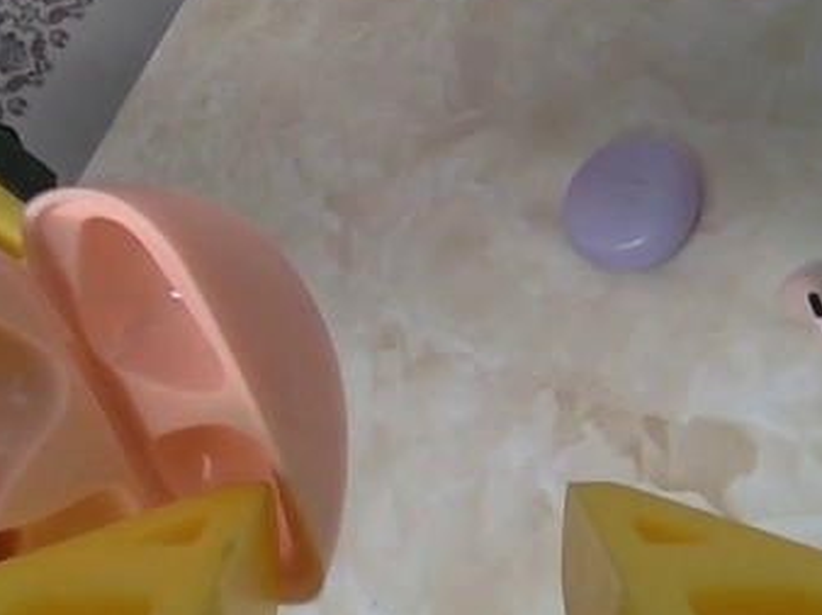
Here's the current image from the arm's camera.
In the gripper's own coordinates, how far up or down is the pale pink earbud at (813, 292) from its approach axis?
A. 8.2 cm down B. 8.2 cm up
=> A
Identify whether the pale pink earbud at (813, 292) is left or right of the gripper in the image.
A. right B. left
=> A
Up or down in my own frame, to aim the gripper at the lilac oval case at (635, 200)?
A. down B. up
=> A
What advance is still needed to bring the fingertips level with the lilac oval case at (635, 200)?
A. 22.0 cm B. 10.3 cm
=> A
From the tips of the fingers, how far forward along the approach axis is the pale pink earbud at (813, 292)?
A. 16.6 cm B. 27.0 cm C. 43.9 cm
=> A
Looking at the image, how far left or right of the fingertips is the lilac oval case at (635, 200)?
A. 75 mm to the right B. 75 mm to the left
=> A
